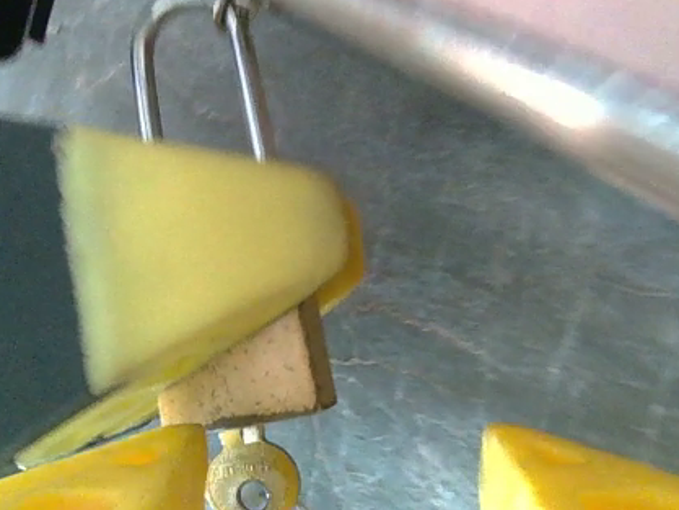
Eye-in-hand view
Of the point at (225, 225) and the point at (370, 492), the shallower in depth is the point at (225, 225).
Depth-wise, of the point at (412, 290) and the key near (253, 488), the nearer is the key near (253, 488).
The distance from the camera to the padlock near (253, 380) is 0.100 meters.
